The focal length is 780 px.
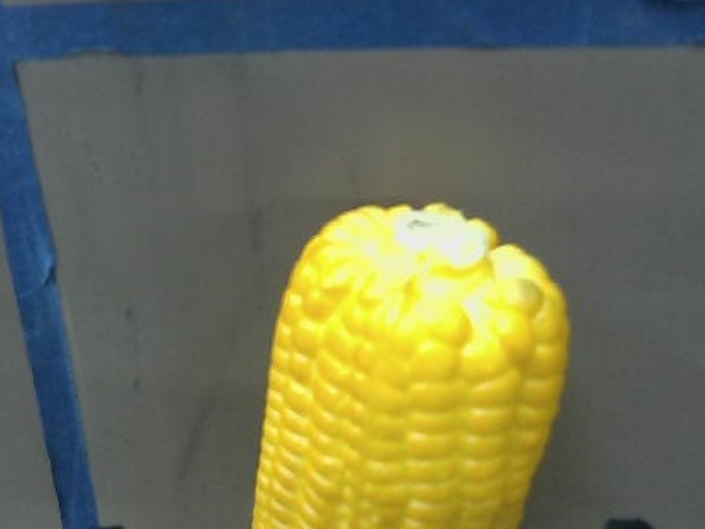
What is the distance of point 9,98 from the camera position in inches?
5.87

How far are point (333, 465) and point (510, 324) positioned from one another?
37mm

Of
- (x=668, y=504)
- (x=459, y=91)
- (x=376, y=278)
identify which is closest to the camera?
(x=376, y=278)

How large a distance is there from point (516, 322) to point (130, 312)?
0.087m

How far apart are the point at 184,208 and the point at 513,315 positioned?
0.072 m

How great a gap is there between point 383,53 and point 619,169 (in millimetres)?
50

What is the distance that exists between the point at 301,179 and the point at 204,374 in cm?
5.2

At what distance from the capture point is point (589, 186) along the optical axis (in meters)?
0.153

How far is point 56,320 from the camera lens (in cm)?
17.0

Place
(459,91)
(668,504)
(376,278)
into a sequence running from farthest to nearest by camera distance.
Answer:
(668,504)
(459,91)
(376,278)

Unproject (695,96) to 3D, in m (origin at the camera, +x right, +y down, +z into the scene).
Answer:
(0.062, -0.030, 0.145)

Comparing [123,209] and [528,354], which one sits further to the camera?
[123,209]

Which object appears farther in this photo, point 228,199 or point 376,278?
point 228,199

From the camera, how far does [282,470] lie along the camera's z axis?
13.8 cm

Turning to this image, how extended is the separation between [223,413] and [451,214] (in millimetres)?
73

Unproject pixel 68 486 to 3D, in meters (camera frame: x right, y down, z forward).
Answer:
(-0.070, 0.055, 0.189)

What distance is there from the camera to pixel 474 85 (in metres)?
0.145

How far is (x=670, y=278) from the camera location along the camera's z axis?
160 millimetres

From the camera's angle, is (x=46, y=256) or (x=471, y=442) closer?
(x=471, y=442)

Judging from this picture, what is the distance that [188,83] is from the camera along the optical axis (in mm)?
147

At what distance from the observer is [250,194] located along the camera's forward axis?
0.511 ft

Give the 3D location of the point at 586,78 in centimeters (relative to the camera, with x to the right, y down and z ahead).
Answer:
(4.2, -3.4, 14.4)

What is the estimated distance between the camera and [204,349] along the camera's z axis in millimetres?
171
